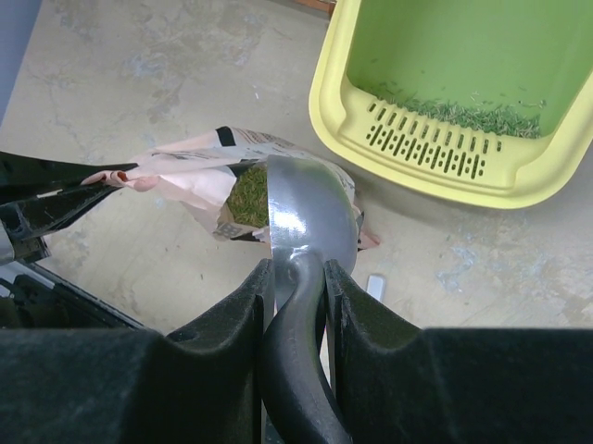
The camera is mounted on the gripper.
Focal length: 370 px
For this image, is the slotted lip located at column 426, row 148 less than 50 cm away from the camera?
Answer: yep
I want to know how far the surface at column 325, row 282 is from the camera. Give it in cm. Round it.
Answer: 13 cm
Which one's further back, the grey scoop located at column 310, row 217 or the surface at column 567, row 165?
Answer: the surface at column 567, row 165
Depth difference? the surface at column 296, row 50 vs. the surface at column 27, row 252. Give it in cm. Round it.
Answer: 27 cm
